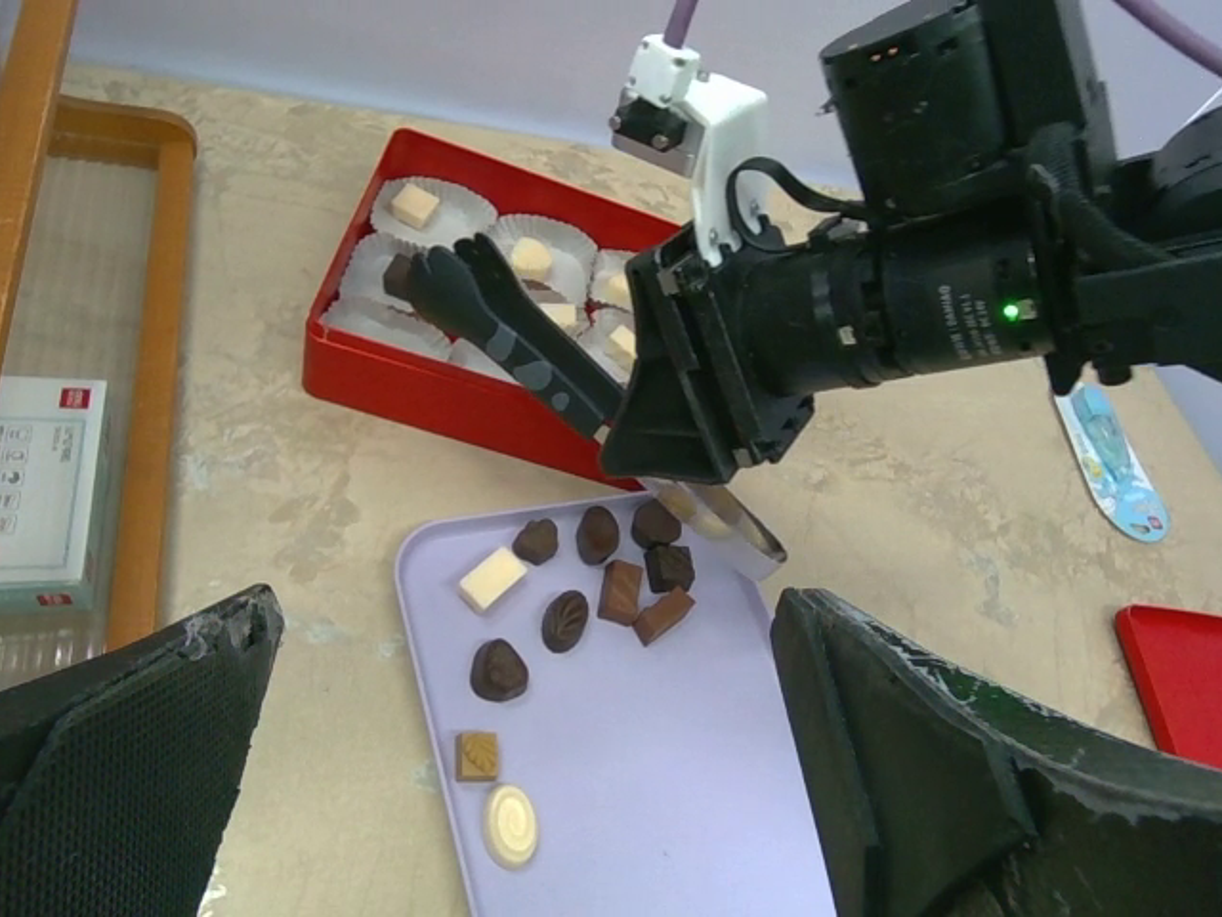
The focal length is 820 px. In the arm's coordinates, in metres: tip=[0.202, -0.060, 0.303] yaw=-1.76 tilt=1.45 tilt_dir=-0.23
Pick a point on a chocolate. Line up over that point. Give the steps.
Chocolate: at (499, 677)
Going straight down, the gripper lands at: (381, 871)
Error right in the picture ≈ 0.046 m
Error up in the picture ≈ 0.092 m
Picture right, in the arm's axes = (cos(yaw), sin(yaw)) = (cos(-1.76), sin(-1.76)) = (-0.188, -0.982)
Picture up, in the arm's axes = (-sin(yaw), cos(yaw)) = (0.982, -0.188)
Move = error right × picture right + error up × picture up = 0.046 × (-0.188, -0.982) + 0.092 × (0.982, -0.188) = (0.082, -0.062) m
New position = tip + move = (0.202, -0.060) + (0.082, -0.062) = (0.284, -0.122) m
Length of the move = √(0.082² + (-0.062)²) = 0.103 m
Lined up already (within 0.02 m)? 0.103 ≥ 0.02, so no
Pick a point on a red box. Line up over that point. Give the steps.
Red box: at (369, 377)
Going straight down, the gripper lands at: (381, 871)
Error right in the picture ≈ -0.046 m
Error up in the picture ≈ 0.255 m
Picture right, in the arm's axes = (cos(yaw), sin(yaw)) = (cos(-1.76), sin(-1.76)) = (-0.188, -0.982)
Picture up, in the arm's axes = (-sin(yaw), cos(yaw)) = (0.982, -0.188)
Move = error right × picture right + error up × picture up = -0.046 × (-0.188, -0.982) + 0.255 × (0.982, -0.188) = (0.259, -0.003) m
New position = tip + move = (0.202, -0.060) + (0.259, -0.003) = (0.461, -0.063) m
Length of the move = √(0.259² + (-0.003)²) = 0.259 m
Lined up already (within 0.02 m)? 0.259 ≥ 0.02, so no
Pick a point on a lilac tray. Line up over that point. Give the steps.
Lilac tray: at (650, 759)
Going straight down, the gripper lands at: (381, 871)
Error right in the picture ≈ 0.136 m
Error up in the picture ≈ 0.062 m
Picture right, in the arm's axes = (cos(yaw), sin(yaw)) = (cos(-1.76), sin(-1.76)) = (-0.188, -0.982)
Picture up, in the arm's axes = (-sin(yaw), cos(yaw)) = (0.982, -0.188)
Move = error right × picture right + error up × picture up = 0.136 × (-0.188, -0.982) + 0.062 × (0.982, -0.188) = (0.035, -0.145) m
New position = tip + move = (0.202, -0.060) + (0.035, -0.145) = (0.237, -0.205) m
Length of the move = √(0.035² + (-0.145)²) = 0.149 m
Lined up already (within 0.02 m)? 0.149 ≥ 0.02, so no
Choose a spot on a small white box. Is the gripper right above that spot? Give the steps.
Small white box: at (31, 553)
Going straight down, the gripper lands at: (381, 871)
Error right in the picture ≈ -0.171 m
Error up in the picture ≈ 0.109 m
Picture right, in the arm's axes = (cos(yaw), sin(yaw)) = (cos(-1.76), sin(-1.76)) = (-0.188, -0.982)
Picture up, in the arm's axes = (-sin(yaw), cos(yaw)) = (0.982, -0.188)
Move = error right × picture right + error up × picture up = -0.171 × (-0.188, -0.982) + 0.109 × (0.982, -0.188) = (0.139, 0.147) m
New position = tip + move = (0.202, -0.060) + (0.139, 0.147) = (0.341, 0.087) m
Length of the move = √(0.139² + 0.147²) = 0.202 m
Lined up (within 0.02 m)? 0.202 ≥ 0.02, so no
